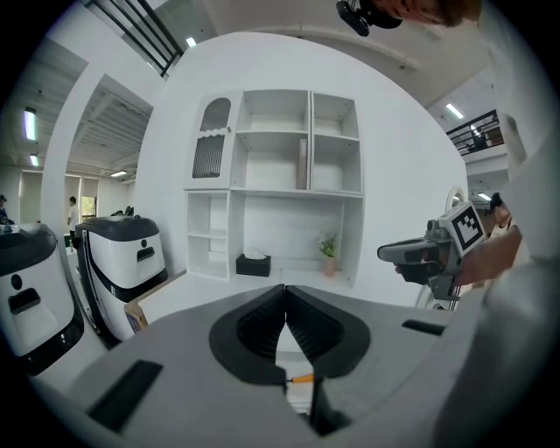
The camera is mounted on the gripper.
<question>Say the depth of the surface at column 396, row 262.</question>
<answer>About 18.0 cm.</answer>
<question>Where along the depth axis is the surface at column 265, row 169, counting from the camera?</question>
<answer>85.7 cm from the camera.</answer>
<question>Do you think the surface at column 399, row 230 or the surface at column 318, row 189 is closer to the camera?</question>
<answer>It's the surface at column 318, row 189.</answer>
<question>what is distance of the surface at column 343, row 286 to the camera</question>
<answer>Roughly 66.1 cm.</answer>
